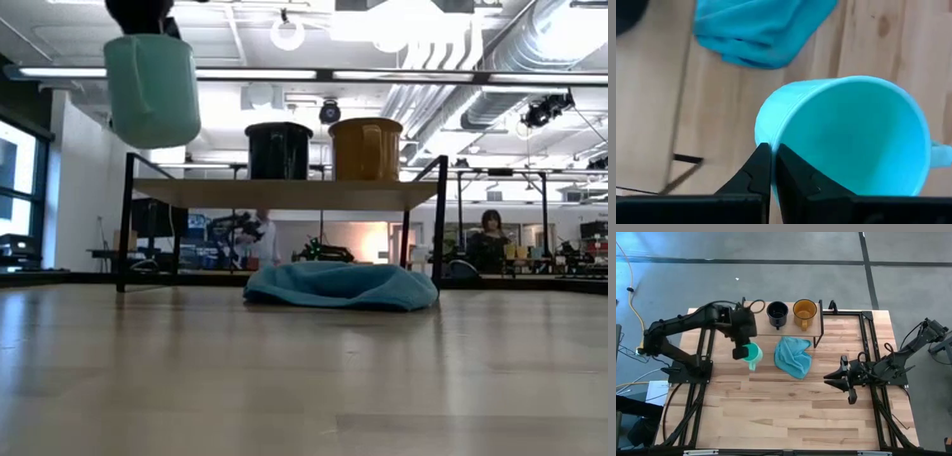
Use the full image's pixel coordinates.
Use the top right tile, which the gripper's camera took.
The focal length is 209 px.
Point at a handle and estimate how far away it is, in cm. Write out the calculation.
Pixel: (942, 155)
Opposite edges: (942, 167), (943, 144)
Span in the image = sqrt((943 - 942)^2 + (167 - 144)^2) = 23 px
True span: about 1.4 cm
Depth = focal length * true span / span in the image = 209 * 1.4 / 23 = 12.7 cm
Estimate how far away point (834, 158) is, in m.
0.150
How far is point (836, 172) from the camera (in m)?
0.147
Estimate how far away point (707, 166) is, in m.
0.346
